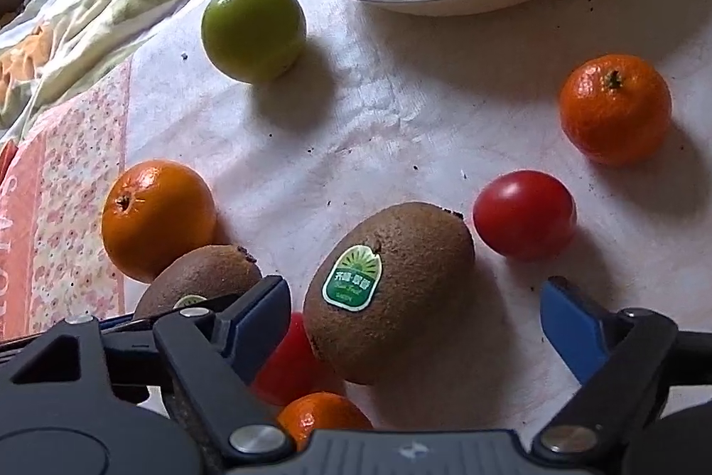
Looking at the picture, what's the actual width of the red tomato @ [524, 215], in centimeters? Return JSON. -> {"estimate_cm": 3.4}
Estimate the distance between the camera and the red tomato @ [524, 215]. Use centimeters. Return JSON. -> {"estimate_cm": 16.2}
